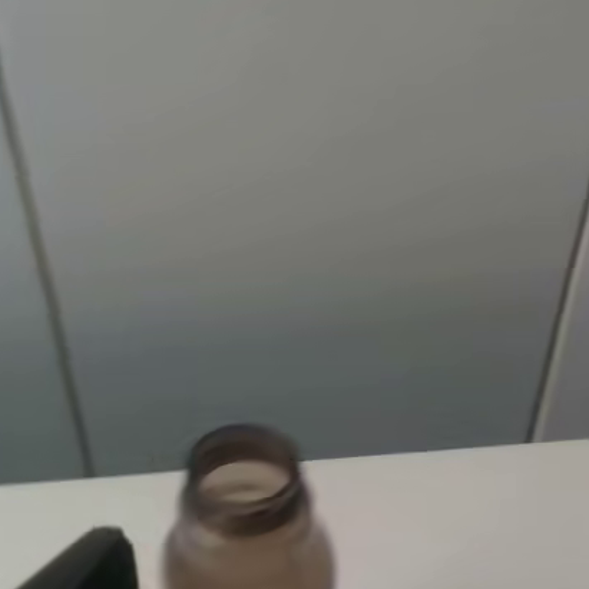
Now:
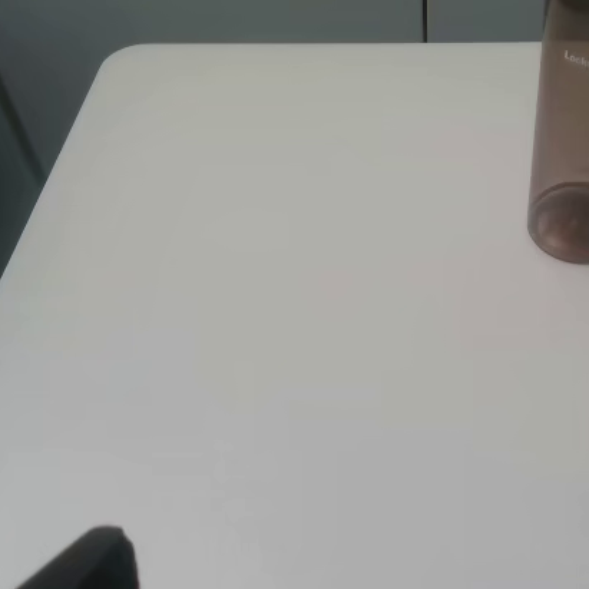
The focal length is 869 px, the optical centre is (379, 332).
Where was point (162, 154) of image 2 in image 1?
out of view
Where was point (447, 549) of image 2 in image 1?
out of view
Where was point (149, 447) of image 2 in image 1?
out of view
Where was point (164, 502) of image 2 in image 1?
out of view
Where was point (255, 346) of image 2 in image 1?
out of view
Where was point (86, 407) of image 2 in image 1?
out of view
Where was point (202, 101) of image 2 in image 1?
out of view
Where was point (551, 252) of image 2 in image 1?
out of view
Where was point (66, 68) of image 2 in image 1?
out of view
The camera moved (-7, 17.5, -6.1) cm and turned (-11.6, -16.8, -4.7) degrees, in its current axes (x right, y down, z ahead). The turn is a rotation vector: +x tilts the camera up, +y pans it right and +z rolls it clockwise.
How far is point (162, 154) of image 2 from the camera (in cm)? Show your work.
Match in image 1: out of view, so can't triangulate
Depth ≈ 57.0 cm
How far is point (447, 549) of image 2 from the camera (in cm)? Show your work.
Match in image 1: out of view, so can't triangulate
Depth ≈ 38.8 cm
